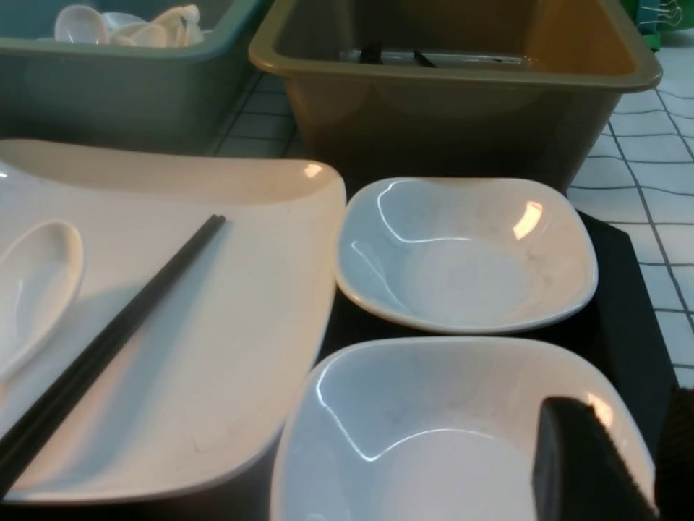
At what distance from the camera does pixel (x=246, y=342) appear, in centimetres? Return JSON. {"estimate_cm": 32.0}
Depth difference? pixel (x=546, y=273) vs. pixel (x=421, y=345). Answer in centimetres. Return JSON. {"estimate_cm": 4.9}
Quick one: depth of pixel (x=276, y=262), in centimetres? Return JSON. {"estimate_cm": 36.6}
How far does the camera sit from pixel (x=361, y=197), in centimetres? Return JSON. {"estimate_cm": 38.2}
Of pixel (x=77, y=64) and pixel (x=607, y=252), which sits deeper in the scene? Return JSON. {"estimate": "pixel (x=77, y=64)"}
